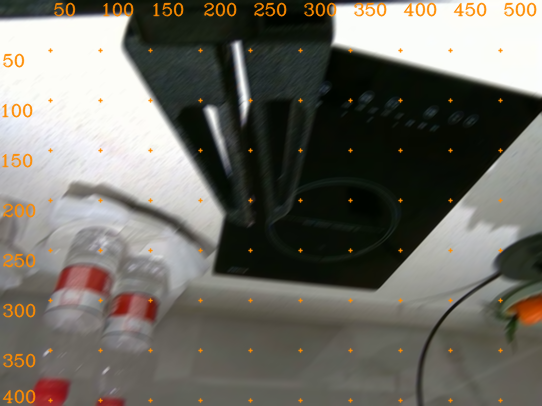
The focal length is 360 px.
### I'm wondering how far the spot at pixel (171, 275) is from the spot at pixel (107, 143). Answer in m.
Roughly 0.229 metres

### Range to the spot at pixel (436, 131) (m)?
Roughly 0.405 metres

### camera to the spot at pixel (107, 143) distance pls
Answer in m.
Roughly 0.426 metres

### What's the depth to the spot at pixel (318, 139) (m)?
Roughly 0.413 metres

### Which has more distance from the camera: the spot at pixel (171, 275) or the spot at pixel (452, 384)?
The spot at pixel (452, 384)

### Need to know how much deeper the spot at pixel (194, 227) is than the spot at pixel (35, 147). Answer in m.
Roughly 0.111 metres

